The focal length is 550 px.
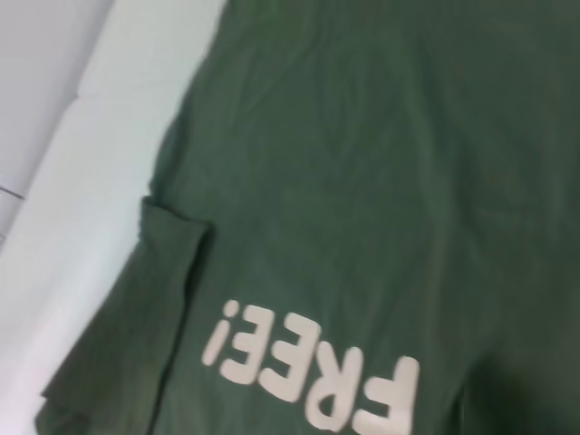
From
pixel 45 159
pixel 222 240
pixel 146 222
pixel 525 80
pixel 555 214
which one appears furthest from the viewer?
pixel 45 159

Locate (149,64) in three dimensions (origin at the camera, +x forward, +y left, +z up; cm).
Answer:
(66.4, 17.5, 18.7)

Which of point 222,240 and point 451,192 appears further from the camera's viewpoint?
point 222,240

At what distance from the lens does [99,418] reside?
442 millimetres

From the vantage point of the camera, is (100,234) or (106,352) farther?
(100,234)

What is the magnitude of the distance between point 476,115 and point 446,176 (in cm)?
4.3

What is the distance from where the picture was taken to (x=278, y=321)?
37.5 centimetres

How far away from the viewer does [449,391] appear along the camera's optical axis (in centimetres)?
28.3

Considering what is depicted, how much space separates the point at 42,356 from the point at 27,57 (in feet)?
1.414

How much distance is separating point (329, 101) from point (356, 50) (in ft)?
0.153

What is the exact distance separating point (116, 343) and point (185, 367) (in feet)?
0.294

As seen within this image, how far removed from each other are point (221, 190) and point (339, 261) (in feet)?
0.505

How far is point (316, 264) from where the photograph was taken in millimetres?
373

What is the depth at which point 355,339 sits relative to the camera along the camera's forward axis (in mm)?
331

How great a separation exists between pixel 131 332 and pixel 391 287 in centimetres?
24.4

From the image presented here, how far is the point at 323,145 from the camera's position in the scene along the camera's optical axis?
1.363 feet

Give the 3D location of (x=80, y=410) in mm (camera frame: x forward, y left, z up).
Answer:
(452, 175, -156)

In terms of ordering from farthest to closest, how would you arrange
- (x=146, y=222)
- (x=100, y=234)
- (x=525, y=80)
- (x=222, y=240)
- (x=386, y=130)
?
(x=100, y=234), (x=146, y=222), (x=222, y=240), (x=386, y=130), (x=525, y=80)

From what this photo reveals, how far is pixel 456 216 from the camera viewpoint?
32.2 centimetres

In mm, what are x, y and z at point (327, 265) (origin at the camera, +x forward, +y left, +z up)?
(367, -22, -31)

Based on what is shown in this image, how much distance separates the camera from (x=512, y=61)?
1.118 ft

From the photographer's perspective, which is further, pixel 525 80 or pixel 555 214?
pixel 525 80

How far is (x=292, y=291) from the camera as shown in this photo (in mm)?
377
